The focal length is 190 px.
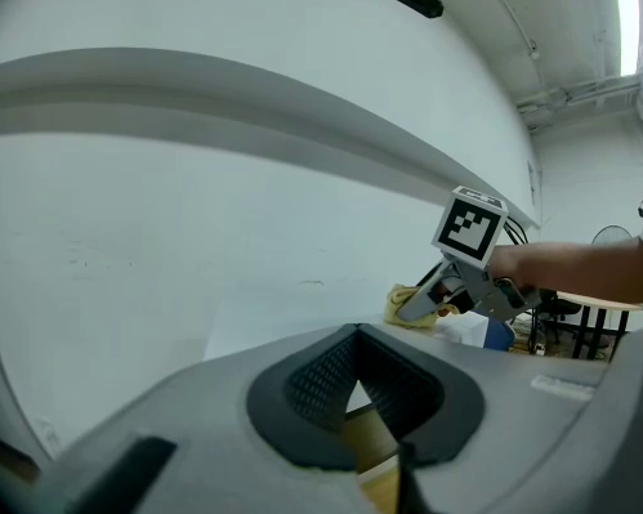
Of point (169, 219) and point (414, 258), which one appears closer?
point (169, 219)

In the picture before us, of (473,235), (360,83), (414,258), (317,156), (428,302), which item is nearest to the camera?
(473,235)

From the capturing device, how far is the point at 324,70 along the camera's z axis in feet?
1.246

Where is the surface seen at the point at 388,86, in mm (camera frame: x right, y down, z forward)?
(202, -545, 460)

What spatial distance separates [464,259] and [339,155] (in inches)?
22.56

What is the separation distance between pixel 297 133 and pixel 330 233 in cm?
34.4

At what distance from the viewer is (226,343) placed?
235 millimetres

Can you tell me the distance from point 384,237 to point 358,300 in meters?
0.256

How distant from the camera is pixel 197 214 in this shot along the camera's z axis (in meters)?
0.470

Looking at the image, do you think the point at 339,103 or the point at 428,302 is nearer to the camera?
the point at 428,302

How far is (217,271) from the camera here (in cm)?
50.1

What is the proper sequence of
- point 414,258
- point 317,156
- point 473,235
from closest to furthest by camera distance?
1. point 473,235
2. point 317,156
3. point 414,258

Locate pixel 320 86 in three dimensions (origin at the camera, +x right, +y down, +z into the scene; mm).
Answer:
(-16, -430, 388)

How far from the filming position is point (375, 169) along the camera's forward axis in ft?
2.215

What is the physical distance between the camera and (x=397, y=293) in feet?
0.857

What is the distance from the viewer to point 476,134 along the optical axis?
27.32 inches

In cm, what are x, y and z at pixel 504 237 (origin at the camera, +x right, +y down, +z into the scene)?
(161.9, -13.0, 128.6)

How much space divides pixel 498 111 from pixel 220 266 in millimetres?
1900

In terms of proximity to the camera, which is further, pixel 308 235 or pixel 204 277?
pixel 308 235

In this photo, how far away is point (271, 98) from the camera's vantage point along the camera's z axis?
443mm

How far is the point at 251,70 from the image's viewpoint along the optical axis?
1.097ft

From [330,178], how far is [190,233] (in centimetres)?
44.5
